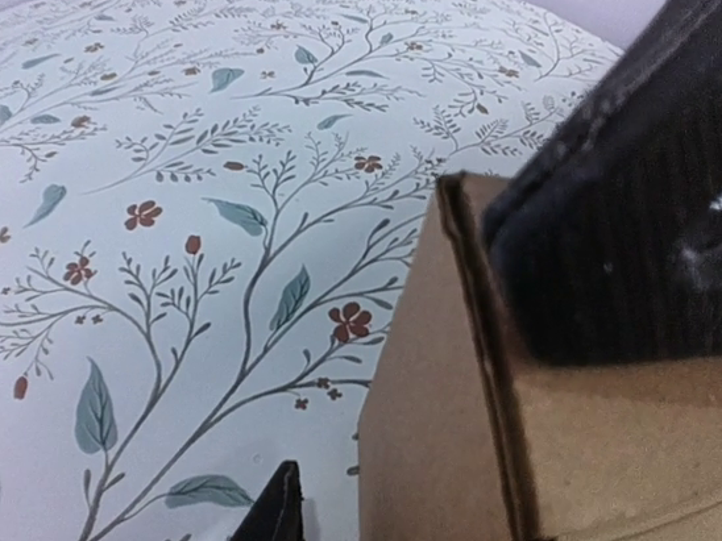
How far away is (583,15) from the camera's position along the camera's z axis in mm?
475

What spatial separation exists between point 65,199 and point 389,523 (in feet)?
0.595

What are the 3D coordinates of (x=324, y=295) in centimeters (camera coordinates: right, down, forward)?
(-1.3, 0.9, 15.7)

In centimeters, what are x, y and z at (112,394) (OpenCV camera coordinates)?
(-7.6, 3.9, 12.1)

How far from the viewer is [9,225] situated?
15.4 centimetres

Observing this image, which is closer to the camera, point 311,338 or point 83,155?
point 311,338

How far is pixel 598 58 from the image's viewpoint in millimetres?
387

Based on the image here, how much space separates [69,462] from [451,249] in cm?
12.4

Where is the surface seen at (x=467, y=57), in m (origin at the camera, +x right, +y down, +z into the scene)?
(0.082, -0.164, 0.313)

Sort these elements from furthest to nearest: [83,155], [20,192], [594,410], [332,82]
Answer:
[332,82] → [83,155] → [20,192] → [594,410]

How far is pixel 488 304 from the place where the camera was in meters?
0.048

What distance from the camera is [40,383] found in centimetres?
11.7

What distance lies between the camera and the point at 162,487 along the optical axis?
0.107 metres

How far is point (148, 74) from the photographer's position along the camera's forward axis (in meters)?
0.242

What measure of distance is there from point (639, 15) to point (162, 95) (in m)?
0.543

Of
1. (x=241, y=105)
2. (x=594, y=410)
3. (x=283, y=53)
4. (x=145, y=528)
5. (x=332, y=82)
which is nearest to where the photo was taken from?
(x=594, y=410)

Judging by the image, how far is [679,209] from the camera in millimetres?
28

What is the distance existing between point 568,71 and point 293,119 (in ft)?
0.857

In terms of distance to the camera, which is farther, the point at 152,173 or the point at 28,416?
the point at 152,173

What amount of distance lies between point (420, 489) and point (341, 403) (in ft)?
0.231

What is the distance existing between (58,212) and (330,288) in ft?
0.404

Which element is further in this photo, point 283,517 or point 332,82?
point 332,82

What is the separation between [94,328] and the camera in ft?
0.439
